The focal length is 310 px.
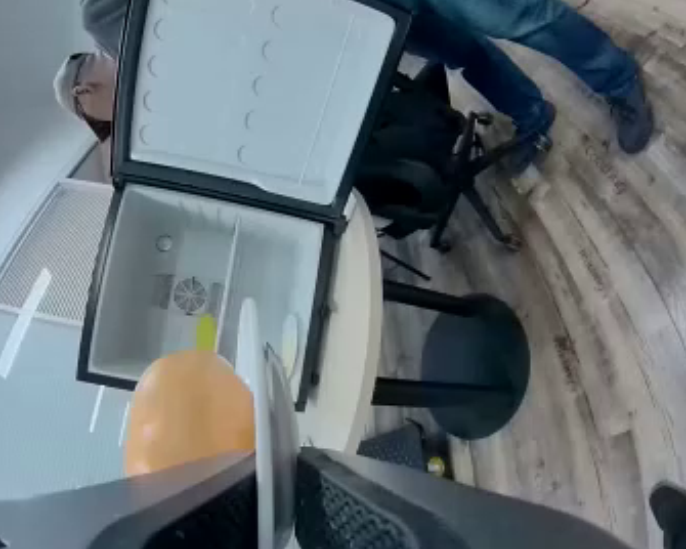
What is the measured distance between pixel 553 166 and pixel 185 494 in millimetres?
1274

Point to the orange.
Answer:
(185,410)

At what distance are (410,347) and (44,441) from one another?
182.9 centimetres

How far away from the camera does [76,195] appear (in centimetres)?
179.4

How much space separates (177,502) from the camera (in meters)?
0.056

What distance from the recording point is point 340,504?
7.7 centimetres

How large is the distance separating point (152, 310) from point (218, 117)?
0.491 meters

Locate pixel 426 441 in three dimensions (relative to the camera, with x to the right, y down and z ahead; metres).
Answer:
(0.378, 0.699, 1.216)

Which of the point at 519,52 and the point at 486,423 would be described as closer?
the point at 486,423

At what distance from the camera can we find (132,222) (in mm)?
553

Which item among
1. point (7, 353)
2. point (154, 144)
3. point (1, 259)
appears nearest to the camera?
point (154, 144)

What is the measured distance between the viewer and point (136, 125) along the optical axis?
439mm

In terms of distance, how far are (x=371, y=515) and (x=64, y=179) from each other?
9.419ft

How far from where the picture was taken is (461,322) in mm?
1208

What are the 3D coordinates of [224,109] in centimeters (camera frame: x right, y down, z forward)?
(-19.0, -28.4, 47.0)

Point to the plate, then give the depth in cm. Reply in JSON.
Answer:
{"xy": [277, 439], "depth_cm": 9.2}

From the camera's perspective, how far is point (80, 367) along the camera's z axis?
16.92 inches

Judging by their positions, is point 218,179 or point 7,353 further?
point 7,353

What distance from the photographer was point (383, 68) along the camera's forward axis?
461mm
